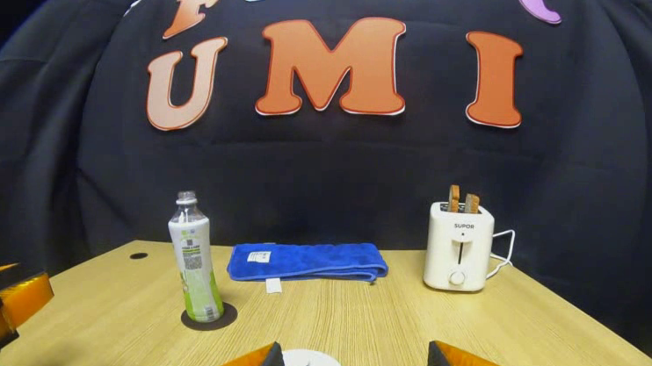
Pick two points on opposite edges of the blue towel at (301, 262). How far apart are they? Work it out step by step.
Physical size ≈ 33.8 cm
Edges: (229, 262), (384, 262)
Size in the image = 384 - 229 = 155 px
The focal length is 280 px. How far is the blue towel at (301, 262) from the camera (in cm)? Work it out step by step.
Depth = focal length · physical size / size in the image = 280 · 33.8 / 155 = 61.1 cm
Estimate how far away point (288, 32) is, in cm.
53.6
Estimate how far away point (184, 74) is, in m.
0.56
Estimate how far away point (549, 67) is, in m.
0.56
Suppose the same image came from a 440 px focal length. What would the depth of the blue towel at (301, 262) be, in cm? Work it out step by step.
Depth = focal length · physical size / size in the image = 440 · 33.8 / 155 = 95.9 cm
